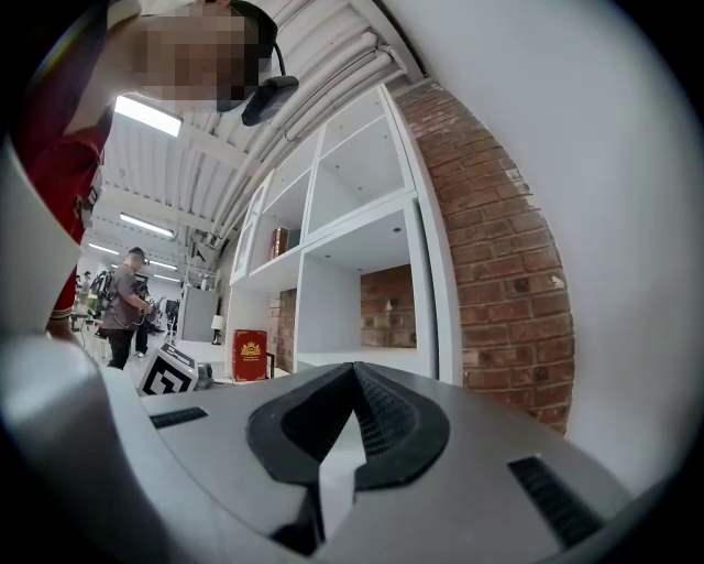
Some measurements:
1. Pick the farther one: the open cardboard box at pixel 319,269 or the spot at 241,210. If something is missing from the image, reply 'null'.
null
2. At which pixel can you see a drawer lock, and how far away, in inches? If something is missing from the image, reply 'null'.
null
3. Where in the image can you see the brick wall? If something is missing from the image, reply 'null'.
494,242
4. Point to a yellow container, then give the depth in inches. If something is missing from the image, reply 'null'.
null
